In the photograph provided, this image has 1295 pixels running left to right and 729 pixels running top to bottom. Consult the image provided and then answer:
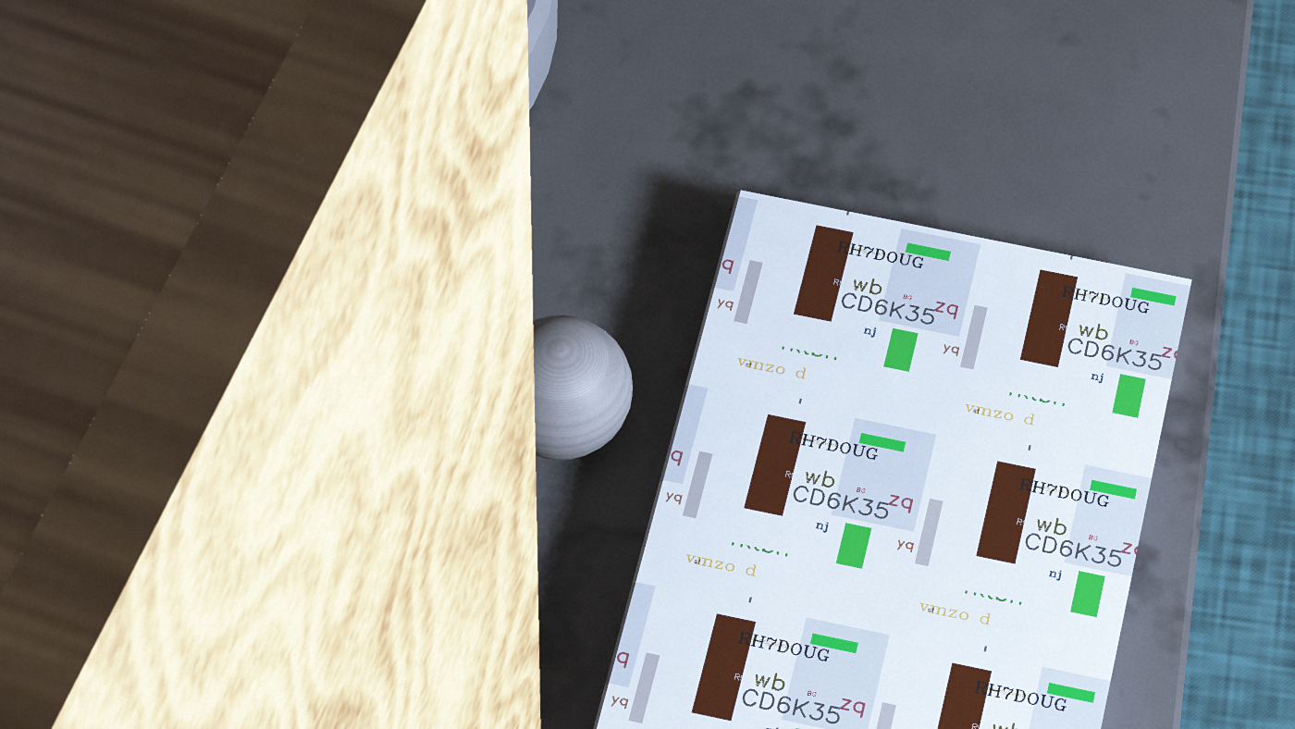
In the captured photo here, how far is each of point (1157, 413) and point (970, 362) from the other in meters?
0.053

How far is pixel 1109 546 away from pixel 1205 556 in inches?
33.59

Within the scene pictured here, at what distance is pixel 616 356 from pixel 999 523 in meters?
0.114

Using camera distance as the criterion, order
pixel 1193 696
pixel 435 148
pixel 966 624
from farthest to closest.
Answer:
pixel 1193 696
pixel 966 624
pixel 435 148

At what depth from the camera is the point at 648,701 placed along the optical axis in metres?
1.222

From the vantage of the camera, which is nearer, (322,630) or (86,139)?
(86,139)

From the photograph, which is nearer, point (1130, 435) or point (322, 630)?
point (322, 630)

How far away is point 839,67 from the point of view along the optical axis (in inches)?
53.53

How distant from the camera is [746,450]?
126.4 cm

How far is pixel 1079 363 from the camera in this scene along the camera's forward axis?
128.0 cm

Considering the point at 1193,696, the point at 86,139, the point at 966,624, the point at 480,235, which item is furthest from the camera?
the point at 1193,696

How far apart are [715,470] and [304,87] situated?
674 millimetres

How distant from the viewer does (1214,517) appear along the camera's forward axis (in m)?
2.102

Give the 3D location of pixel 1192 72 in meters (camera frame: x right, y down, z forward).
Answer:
(0.160, -0.086, 1.360)

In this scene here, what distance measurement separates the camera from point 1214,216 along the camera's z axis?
1333 millimetres

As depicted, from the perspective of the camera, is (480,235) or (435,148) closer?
(435,148)

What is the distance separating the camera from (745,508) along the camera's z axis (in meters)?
1.254

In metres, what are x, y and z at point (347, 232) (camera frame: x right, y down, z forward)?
(-0.039, -0.017, 0.598)

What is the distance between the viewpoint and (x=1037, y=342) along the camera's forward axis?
4.209 feet

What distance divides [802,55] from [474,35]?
0.738m

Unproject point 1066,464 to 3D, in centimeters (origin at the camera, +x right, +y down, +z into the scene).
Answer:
(11.4, 2.7, 126.2)

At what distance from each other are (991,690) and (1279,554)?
2.916 feet

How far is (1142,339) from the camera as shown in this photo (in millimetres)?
1284
